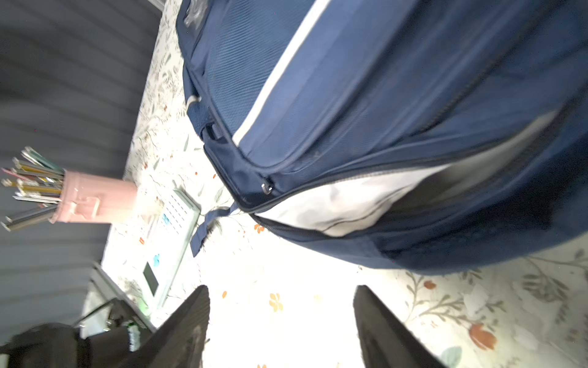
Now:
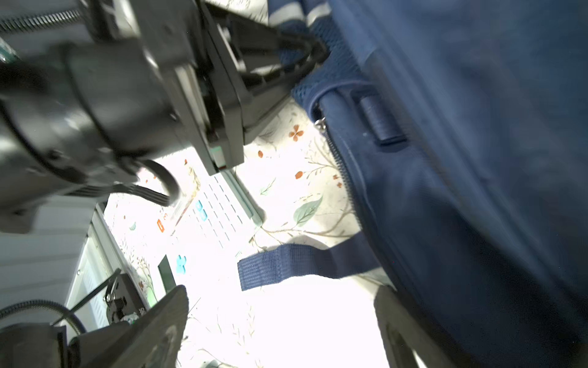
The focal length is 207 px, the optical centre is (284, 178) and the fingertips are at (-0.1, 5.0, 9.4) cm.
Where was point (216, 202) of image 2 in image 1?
[173, 210]
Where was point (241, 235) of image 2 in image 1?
[187, 220]
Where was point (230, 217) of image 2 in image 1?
[181, 214]
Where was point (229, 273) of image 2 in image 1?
[187, 252]
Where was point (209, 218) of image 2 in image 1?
[170, 220]
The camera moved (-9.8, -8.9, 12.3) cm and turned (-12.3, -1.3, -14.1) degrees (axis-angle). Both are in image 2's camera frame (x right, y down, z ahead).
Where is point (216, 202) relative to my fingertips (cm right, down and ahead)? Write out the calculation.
In image 1: (173, 210)
Lens distortion: small
With the camera's turn undone = (173, 210) rotated by (12.3, 1.3, 14.1) degrees = (180, 138)
Disparity in y = 138 - 202 = -64 px
Pixels from centre = 138 - 178 = -40 px
Depth = (focal length × move down - pixels from centre × move ahead) / disparity = (207 × (-8.9) - (-40) × 12.3) / (-64) = (-1842.3 - (-492)) / (-64) = -1350.3 / (-64) = 21.1 cm
Right of the camera ≈ -7.0 cm
Down from the camera ≈ 2.3 cm
From the fingertips = (right, down, depth) - fingertips = (-7.0, 2.3, 21.1) - (-0.1, 5.0, 9.4) = (-6.9, -2.7, 11.7) cm
Would the fingertips close on that exact spot? no
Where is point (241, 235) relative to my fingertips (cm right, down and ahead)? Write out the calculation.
In image 1: (187, 220)
Lens distortion: small
With the camera's turn undone = (187, 220) rotated by (12.3, 1.3, 14.1) degrees = (192, 152)
Disparity in y = 152 - 235 = -83 px
Pixels from centre = 152 - 178 = -26 px
Depth = (focal length × move down - pixels from centre × move ahead) / disparity = (207 × (-8.9) - (-26) × 12.3) / (-83) = (-1842.3 - (-319.8)) / (-83) = -1522.5 / (-83) = 18.3 cm
Right of the camera ≈ -3.8 cm
Down from the camera ≈ 4.7 cm
From the fingertips = (right, down, depth) - fingertips = (-3.8, 4.7, 18.3) - (-0.1, 5.0, 9.4) = (-3.7, -0.3, 8.9) cm
Would the fingertips close on that exact spot? no
